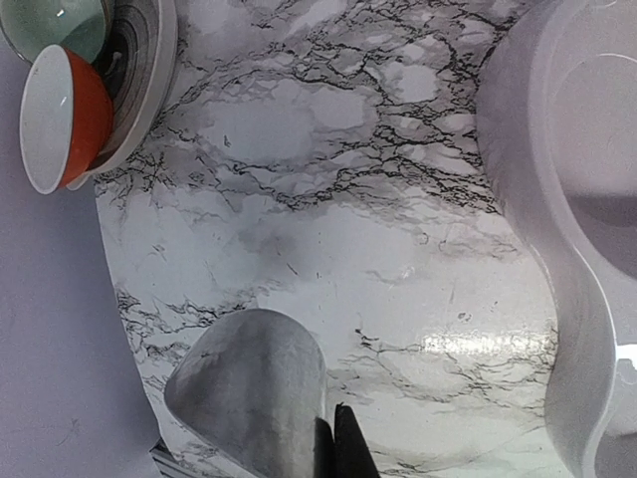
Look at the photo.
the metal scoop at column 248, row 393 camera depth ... 74 mm
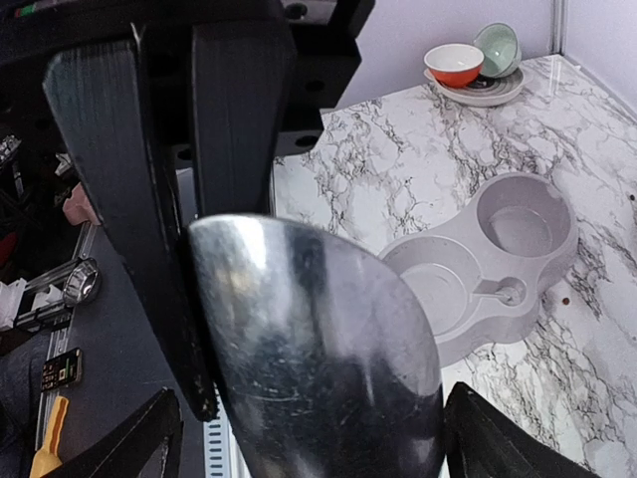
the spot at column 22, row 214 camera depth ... 2281 mm
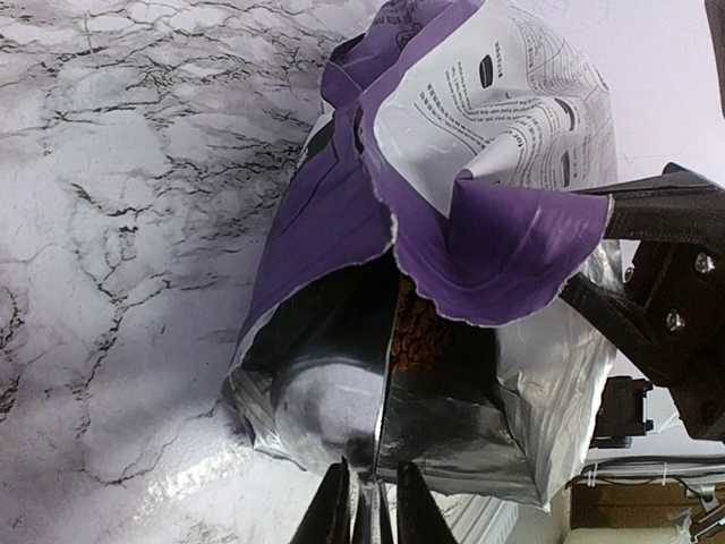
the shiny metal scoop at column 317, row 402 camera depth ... 100 mm
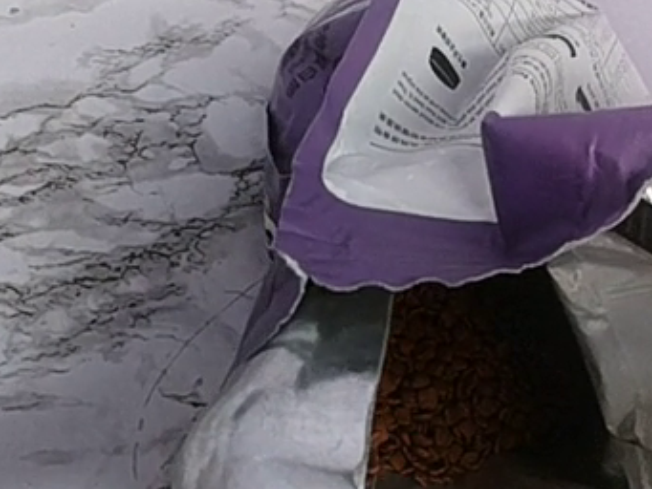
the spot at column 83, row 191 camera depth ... 276 mm
